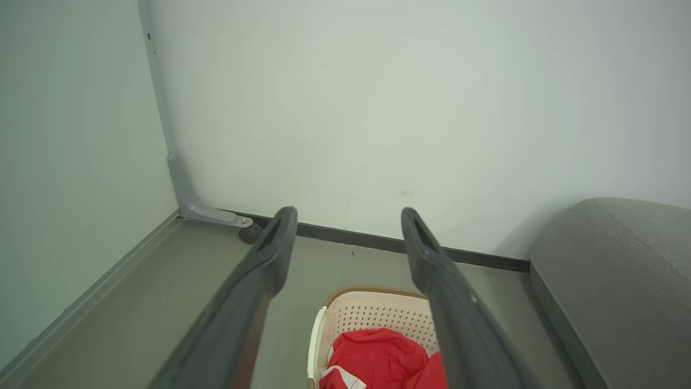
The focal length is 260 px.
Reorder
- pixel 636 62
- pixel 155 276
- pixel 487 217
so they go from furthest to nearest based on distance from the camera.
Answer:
1. pixel 487 217
2. pixel 155 276
3. pixel 636 62

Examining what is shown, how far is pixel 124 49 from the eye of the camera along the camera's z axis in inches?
18.50

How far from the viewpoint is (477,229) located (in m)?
0.73

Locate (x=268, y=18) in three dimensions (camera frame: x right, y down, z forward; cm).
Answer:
(-15.9, -37.1, 50.6)

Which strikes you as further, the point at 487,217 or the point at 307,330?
the point at 487,217

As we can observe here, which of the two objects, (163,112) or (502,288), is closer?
(163,112)

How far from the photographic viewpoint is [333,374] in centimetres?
44.8

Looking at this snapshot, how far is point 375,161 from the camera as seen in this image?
651 millimetres

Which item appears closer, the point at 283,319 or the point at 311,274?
the point at 283,319

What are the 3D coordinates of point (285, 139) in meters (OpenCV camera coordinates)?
(-0.154, -0.163, 0.639)

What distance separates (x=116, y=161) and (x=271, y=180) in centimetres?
32.7

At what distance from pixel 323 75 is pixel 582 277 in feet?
2.26

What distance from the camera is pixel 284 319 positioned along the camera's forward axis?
577 mm

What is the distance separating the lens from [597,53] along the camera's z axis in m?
0.48

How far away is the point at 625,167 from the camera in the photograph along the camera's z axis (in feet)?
1.93

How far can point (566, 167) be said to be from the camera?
608 millimetres

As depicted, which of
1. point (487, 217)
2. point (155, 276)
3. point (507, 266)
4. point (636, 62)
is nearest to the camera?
point (636, 62)

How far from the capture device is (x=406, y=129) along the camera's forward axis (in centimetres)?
60.1

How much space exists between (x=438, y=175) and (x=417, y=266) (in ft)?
1.97

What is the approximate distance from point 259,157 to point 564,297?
783 mm

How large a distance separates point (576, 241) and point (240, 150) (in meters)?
0.81

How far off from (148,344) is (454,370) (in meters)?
0.63

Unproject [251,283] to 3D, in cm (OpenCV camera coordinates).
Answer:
(-2.8, 2.2, 7.4)
